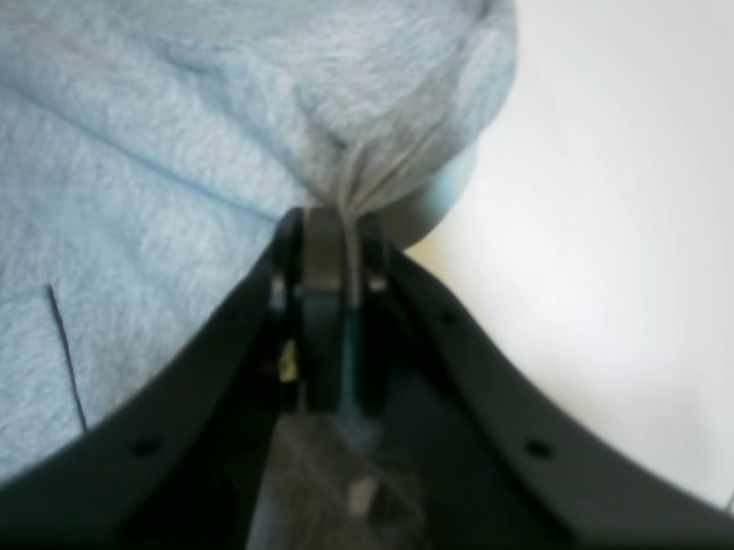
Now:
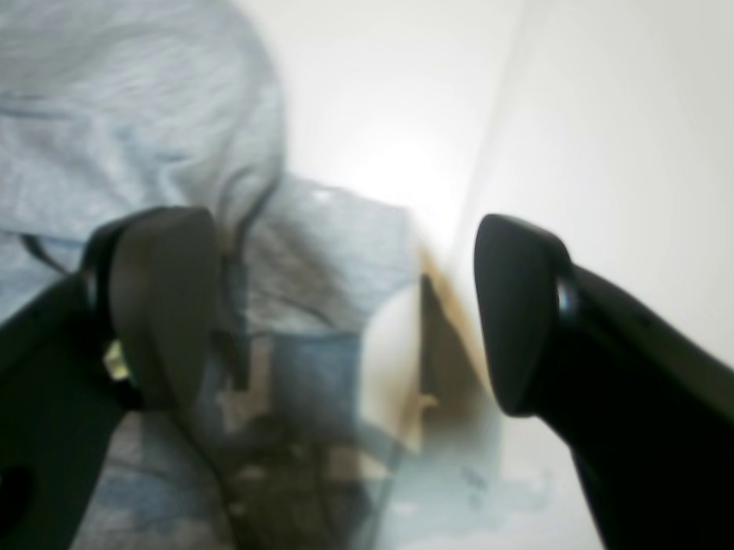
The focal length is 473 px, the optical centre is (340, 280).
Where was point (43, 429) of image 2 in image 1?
on the gripper
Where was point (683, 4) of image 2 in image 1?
out of view
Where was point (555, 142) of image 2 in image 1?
out of view
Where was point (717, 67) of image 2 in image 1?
out of view
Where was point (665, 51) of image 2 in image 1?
out of view
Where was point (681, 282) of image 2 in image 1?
out of view
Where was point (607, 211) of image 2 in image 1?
out of view
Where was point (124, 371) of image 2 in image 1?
on the gripper
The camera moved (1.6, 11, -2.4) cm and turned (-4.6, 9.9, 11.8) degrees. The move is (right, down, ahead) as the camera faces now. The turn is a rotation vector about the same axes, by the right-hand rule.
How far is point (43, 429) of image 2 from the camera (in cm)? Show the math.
Same point in image 1: it moves with the camera, so can't triangulate
Depth ~ 6.5 cm
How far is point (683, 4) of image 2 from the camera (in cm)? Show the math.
Same point in image 1: out of view, so can't triangulate
Depth ~ 17.1 cm
